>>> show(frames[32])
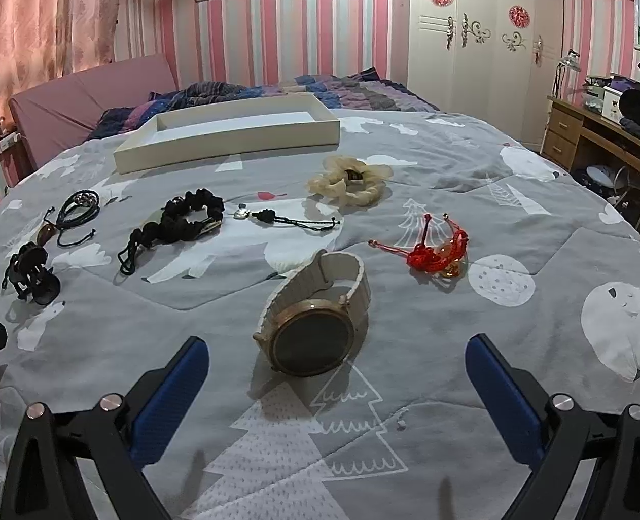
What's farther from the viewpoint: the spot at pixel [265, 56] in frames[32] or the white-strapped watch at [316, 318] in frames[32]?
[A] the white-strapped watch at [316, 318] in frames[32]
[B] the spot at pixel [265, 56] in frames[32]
B
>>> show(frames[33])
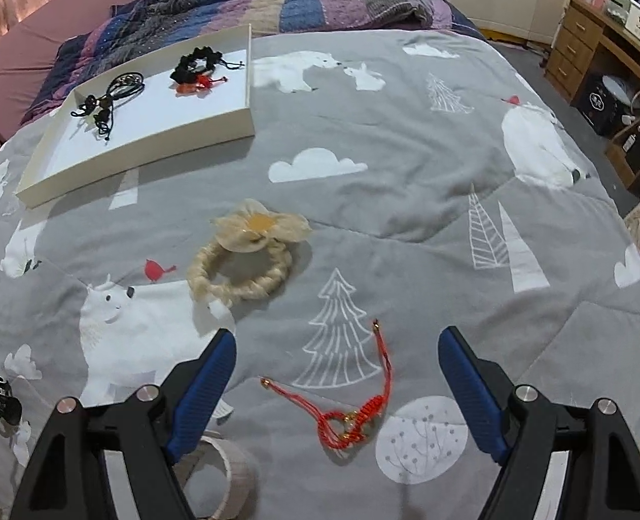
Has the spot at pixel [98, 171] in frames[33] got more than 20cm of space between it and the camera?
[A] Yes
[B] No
A
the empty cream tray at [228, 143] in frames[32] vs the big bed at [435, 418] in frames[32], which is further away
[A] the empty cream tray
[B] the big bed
A
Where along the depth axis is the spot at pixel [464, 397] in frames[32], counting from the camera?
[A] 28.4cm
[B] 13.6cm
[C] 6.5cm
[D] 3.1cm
B
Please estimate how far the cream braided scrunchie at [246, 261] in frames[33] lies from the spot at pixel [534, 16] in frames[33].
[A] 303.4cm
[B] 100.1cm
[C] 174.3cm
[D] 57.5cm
A
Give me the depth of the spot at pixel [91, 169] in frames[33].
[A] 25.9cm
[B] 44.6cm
A
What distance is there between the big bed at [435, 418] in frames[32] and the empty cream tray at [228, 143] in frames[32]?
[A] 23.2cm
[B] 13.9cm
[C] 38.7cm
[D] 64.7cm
C
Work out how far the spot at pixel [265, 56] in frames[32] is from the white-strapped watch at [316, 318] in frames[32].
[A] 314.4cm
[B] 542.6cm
A
